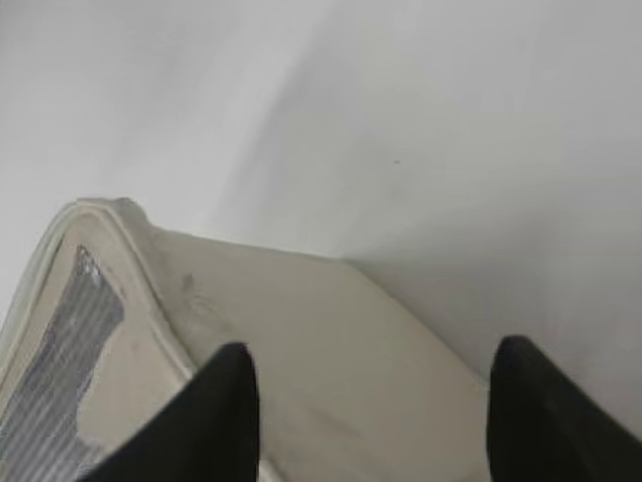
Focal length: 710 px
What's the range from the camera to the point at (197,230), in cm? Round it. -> 45 cm.
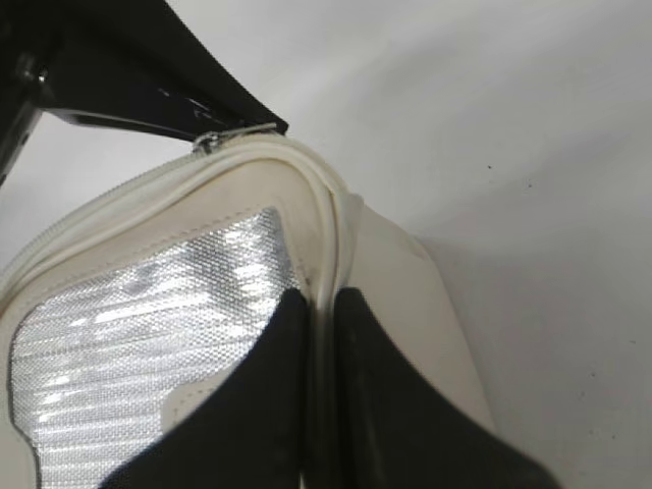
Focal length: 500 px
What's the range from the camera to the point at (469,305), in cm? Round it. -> 23 cm.
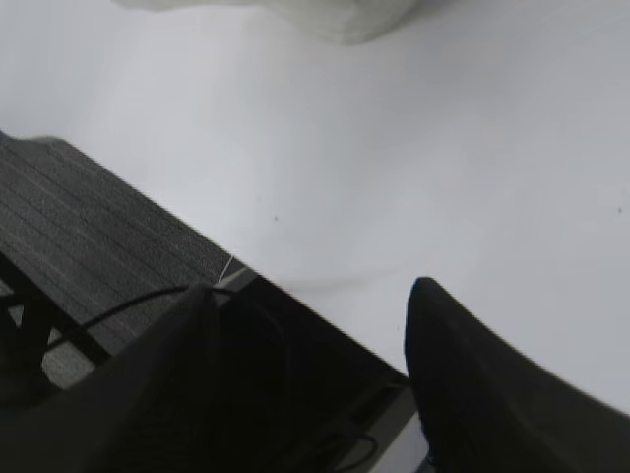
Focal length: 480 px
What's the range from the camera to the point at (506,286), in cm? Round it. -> 24 cm.
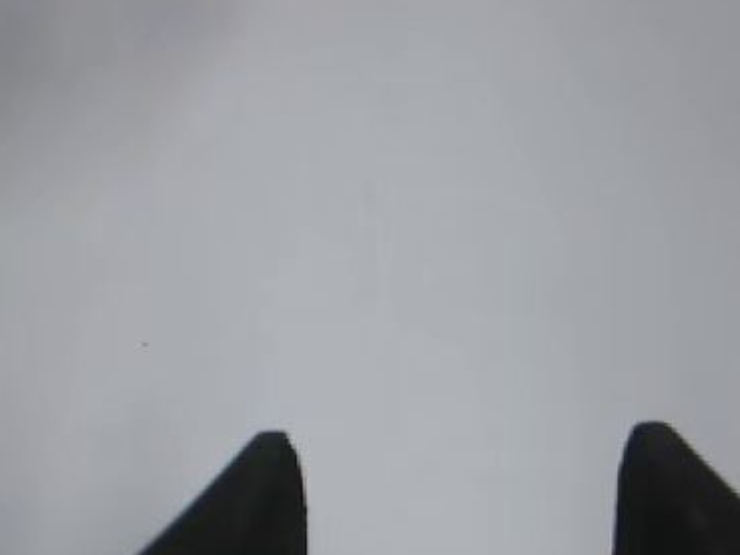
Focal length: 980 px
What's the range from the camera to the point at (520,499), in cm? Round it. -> 35 cm.
